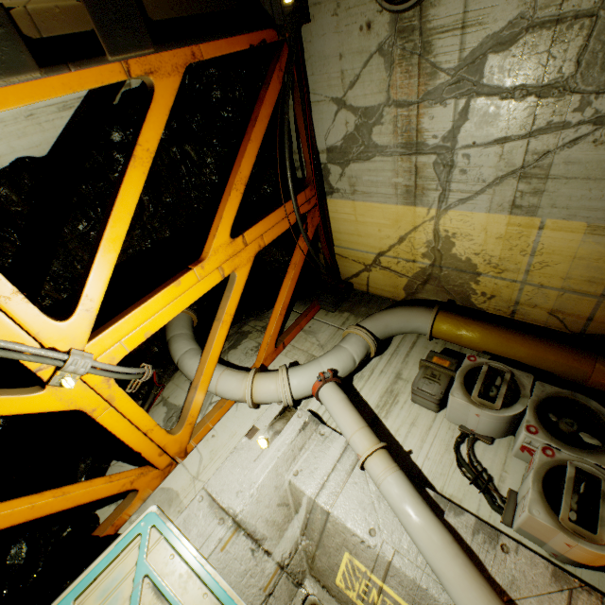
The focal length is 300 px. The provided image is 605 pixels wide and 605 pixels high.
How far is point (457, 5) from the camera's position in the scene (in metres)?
3.15

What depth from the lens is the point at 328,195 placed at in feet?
18.7

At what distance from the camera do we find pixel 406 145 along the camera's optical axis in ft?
14.1

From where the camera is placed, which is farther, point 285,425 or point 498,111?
point 285,425

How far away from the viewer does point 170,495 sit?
14.3ft

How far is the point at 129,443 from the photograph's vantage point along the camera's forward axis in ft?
12.8

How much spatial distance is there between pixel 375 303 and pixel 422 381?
2.30 metres

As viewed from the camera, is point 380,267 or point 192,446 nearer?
point 192,446

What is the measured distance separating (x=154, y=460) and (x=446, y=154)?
5856 mm

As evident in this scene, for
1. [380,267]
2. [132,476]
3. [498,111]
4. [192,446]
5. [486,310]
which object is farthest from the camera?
[380,267]

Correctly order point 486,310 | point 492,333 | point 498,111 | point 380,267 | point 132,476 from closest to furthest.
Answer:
point 498,111 → point 132,476 → point 492,333 → point 486,310 → point 380,267

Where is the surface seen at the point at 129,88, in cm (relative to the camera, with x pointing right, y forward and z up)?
(-232, 406, 288)

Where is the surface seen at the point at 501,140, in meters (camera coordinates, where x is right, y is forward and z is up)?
(2.38, 3.62, 1.94)

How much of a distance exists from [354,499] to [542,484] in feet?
6.42

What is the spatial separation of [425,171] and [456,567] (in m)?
4.60

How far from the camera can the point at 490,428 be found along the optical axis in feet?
12.8

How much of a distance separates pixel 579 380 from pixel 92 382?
5.97 m

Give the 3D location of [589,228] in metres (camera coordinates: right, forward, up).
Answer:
(3.45, 3.64, 0.89)

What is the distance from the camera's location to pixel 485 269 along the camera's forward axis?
474cm

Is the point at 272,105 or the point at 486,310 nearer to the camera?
the point at 272,105

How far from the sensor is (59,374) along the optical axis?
9.87ft

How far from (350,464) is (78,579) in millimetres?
2992

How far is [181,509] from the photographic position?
419 cm
